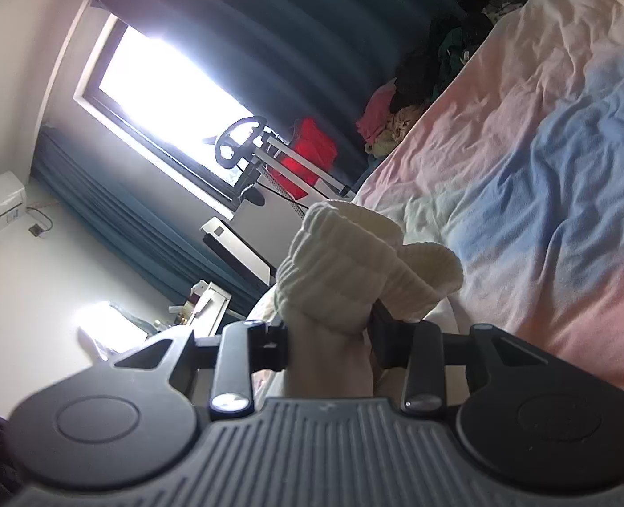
(1) How far away from the viewer does the spot at pixel (379, 117) sit?
Solution: ~1.34 m
(2) What's the additional depth of the spot at pixel (178, 241) compared with the spot at pixel (344, 4)?
Solution: ~0.72 m
(3) Is the spot at pixel (358, 112) more distant from the camera than 1.1 m?
Solution: yes
(4) checking depth order, the spot at pixel (308, 476) or the spot at pixel (224, 102) nearer the camera?
Solution: the spot at pixel (308, 476)
